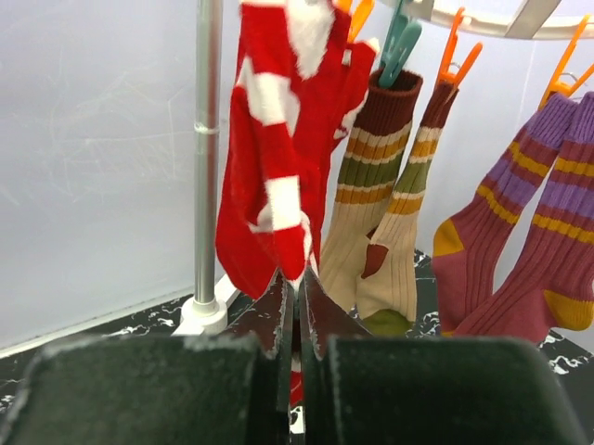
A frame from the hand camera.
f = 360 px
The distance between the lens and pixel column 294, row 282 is 5 inches.
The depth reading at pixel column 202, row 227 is 15 inches.
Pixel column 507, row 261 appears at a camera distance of 23 inches.
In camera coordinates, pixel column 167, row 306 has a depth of 19 inches.
